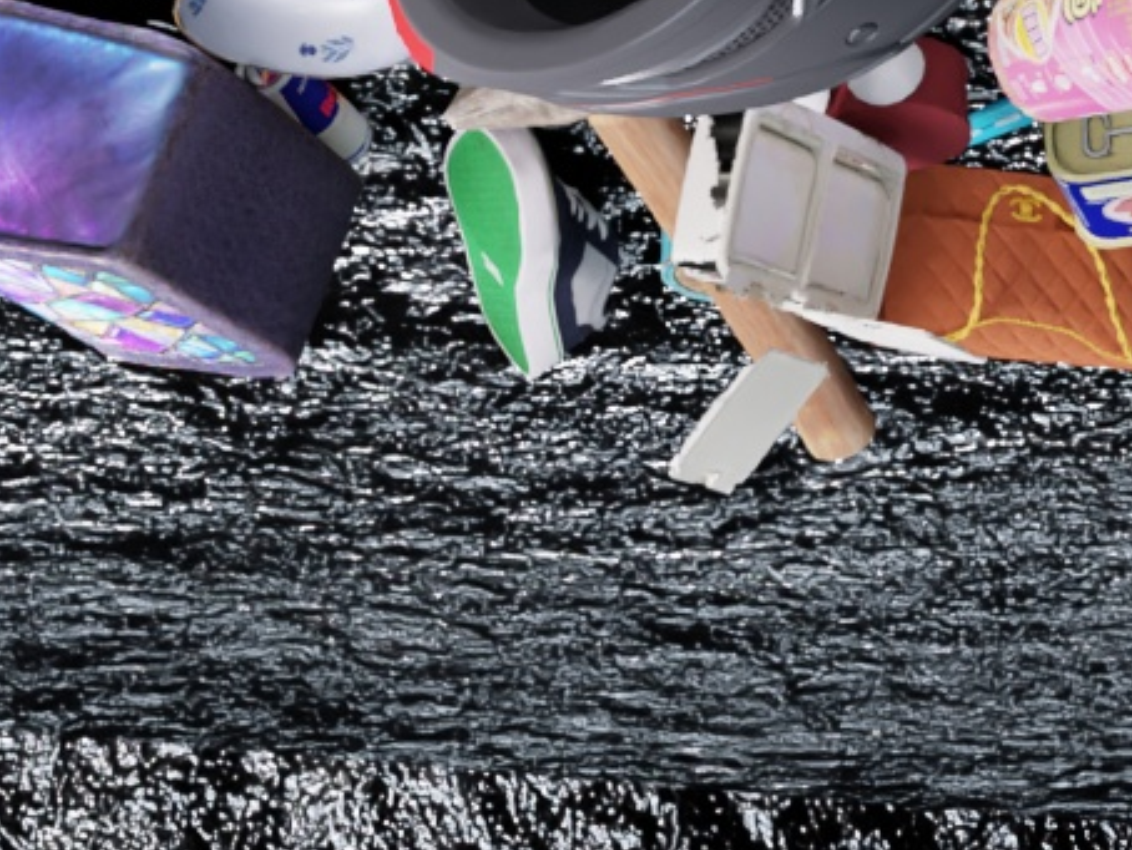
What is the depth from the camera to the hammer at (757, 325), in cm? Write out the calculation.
Edge pixels: (632, 116), (855, 453)
Real size across the line of sight ≈ 21.2 cm
Size in the image = √((855 − 632)² + (453 − 116)²) = 404 px
Focal length ≈ 2290 px
Depth = focal length × real size ÷ size in the image = 2290 × 21.2 ÷ 404 = 120.2 cm
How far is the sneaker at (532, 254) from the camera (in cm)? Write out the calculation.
Edge pixels: (470, 129), (548, 372)
Real size across the line of sight ≈ 14.7 cm
Size in the image = √((548 − 470)² + (372 − 129)²) = 255 px
Depth = focal length × real size ÷ size in the image = 2290 × 14.7 ÷ 255 = 132.0 cm
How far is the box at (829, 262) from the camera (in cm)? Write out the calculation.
Edge pixels: (728, 116), (728, 493)
Real size across the line of sight ≈ 18.1 cm
Size in the image = 493 − 116 = 377 px
Depth = focal length × real size ÷ size in the image = 2290 × 18.1 ÷ 377 = 109.9 cm
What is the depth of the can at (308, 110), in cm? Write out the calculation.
Edge pixels: (236, 65), (363, 169)
Real size across the line of sight ≈ 8.6 cm
Size in the image = √((363 − 236)² + (169 − 65)²) = 164 px
Depth = focal length × real size ÷ size in the image = 2290 × 8.6 ÷ 164 = 120.1 cm
